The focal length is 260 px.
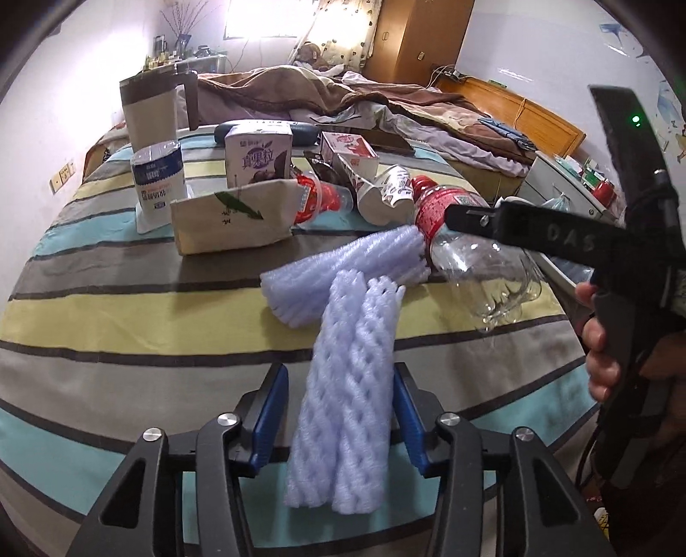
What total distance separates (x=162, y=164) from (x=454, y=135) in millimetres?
1074

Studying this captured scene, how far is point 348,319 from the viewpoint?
0.387 feet

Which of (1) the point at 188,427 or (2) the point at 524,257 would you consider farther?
(2) the point at 524,257

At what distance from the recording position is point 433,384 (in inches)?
5.46

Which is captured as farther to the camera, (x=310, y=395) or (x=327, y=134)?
(x=327, y=134)

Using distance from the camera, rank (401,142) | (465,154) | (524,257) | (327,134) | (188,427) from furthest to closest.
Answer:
(465,154) → (401,142) → (327,134) → (524,257) → (188,427)

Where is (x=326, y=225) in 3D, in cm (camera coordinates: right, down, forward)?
(-1.2, -6.2, 21.0)

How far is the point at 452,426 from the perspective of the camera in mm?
73

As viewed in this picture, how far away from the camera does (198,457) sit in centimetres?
5.8

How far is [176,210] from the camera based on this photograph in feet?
0.41

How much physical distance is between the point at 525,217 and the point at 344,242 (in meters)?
0.14

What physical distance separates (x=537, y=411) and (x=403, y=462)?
0.11 m

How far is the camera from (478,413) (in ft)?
0.43

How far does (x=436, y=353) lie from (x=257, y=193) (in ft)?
0.49

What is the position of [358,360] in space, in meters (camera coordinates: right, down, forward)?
(0.007, 0.025, 0.108)

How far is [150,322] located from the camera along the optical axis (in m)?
0.13

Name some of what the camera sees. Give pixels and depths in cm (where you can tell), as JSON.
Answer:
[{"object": "white tub", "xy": [157, 180], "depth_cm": 15.5}, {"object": "striped tablecloth", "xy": [107, 309]}, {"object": "cloth pouch", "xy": [234, 214], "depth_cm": 15.4}, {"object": "mug", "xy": [150, 116], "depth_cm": 21.2}, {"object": "white foam net sleeve", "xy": [347, 399]}]

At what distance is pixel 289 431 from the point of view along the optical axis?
11.2 cm
